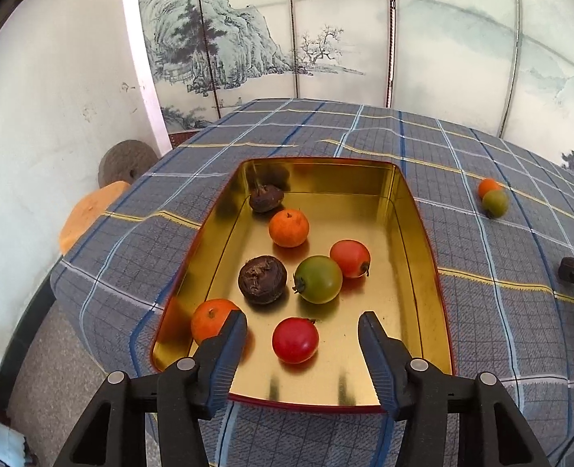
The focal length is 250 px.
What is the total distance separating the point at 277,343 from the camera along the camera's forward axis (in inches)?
5.78

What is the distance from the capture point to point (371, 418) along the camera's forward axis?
0.121 metres

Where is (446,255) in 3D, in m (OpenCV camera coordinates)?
(0.159, 0.020, 0.211)

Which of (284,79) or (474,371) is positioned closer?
(474,371)

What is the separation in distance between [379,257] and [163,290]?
0.679 ft

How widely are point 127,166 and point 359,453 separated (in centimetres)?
169.6

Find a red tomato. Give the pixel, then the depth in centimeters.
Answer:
(295, 340), 14.4 centimeters

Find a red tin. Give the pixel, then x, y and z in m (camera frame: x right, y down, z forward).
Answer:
(328, 390), at (0.027, 0.105, 0.141)

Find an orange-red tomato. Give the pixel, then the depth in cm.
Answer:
[350,259], 18.9 cm

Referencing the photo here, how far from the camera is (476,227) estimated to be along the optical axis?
23.4 cm

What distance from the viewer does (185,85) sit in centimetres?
125.0

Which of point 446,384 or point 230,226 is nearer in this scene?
point 446,384

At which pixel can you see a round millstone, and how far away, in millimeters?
(127,165), 1296 millimeters

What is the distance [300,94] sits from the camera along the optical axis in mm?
1111

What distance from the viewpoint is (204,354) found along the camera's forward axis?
3.11 inches

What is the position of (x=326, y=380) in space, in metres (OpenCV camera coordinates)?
(0.026, 0.100, 0.147)

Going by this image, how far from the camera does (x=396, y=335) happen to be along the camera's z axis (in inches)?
6.41

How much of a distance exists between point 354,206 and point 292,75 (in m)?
1.088

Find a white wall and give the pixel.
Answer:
(49, 97)

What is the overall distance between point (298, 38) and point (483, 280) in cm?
120.6

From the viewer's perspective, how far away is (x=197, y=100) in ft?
4.313

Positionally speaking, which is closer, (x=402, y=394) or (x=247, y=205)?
(x=402, y=394)

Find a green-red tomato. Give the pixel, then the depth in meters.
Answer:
(318, 279), 0.173 meters
